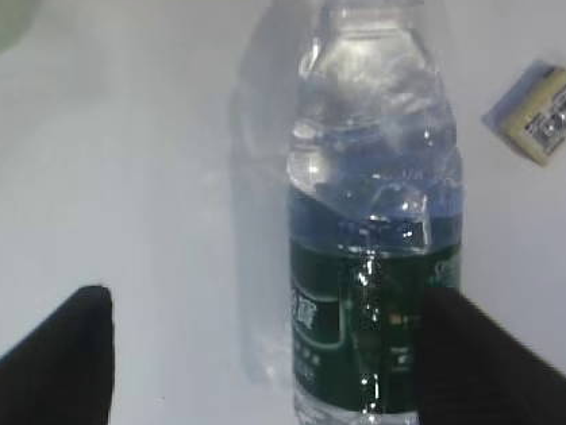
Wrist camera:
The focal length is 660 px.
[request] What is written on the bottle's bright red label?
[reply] The label is green, not red.
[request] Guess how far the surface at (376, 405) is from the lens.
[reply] 22.7 centimetres
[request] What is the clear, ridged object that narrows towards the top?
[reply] A plastic water bottle.
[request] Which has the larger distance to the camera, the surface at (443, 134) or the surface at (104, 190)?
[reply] the surface at (104, 190)
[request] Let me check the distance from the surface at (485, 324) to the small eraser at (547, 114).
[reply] 16.9 centimetres
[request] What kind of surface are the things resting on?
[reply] A plain, pale, whitish surface.
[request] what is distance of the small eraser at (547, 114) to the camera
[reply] 25.1 centimetres
